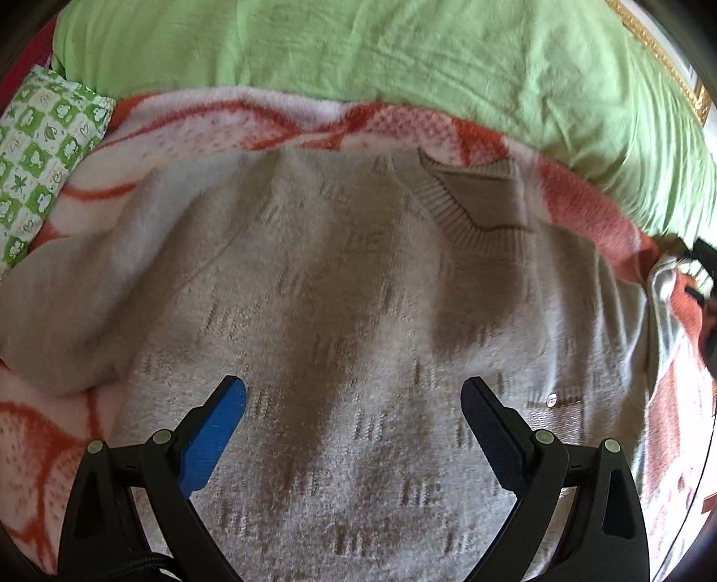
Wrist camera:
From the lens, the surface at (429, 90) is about 24.8 centimetres away.
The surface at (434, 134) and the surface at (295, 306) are 26.5 centimetres apart.
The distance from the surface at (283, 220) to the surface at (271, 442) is 14.9 centimetres.
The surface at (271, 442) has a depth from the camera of 14.2 centimetres.
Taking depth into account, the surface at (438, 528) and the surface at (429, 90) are 41.1 centimetres apart.
